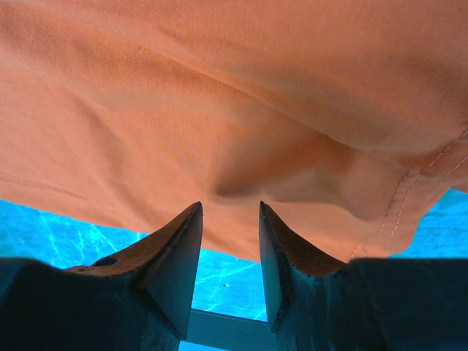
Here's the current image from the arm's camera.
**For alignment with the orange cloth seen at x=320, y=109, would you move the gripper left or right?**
right

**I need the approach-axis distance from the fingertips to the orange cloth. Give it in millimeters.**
9

